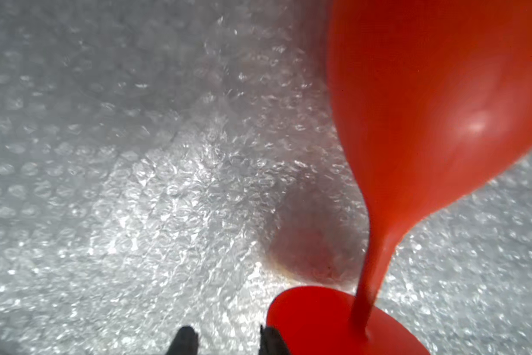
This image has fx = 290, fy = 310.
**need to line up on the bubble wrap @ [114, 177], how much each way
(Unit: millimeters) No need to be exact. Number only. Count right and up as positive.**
[-61, +22]

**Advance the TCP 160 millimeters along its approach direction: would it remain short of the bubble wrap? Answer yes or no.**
no

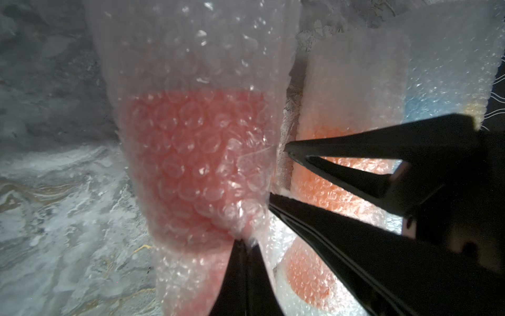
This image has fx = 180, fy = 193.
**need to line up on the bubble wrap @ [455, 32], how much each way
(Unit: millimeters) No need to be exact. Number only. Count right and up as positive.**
[+207, +107]

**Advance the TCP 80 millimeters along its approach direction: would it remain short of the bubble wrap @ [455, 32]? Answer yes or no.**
yes

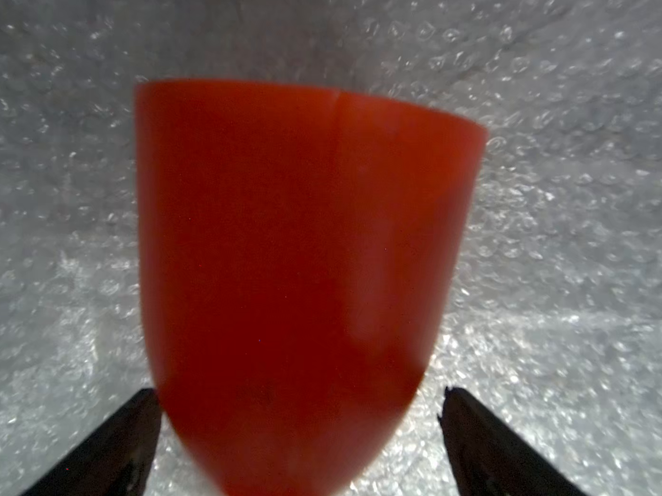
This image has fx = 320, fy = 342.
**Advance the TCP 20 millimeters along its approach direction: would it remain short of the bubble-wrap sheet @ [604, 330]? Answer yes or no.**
yes

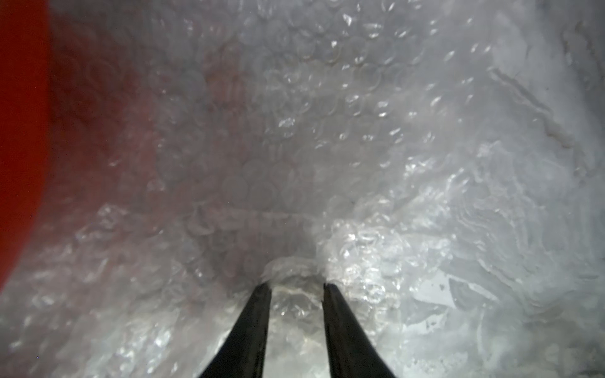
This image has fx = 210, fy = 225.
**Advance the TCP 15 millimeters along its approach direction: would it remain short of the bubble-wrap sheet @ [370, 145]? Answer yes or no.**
yes

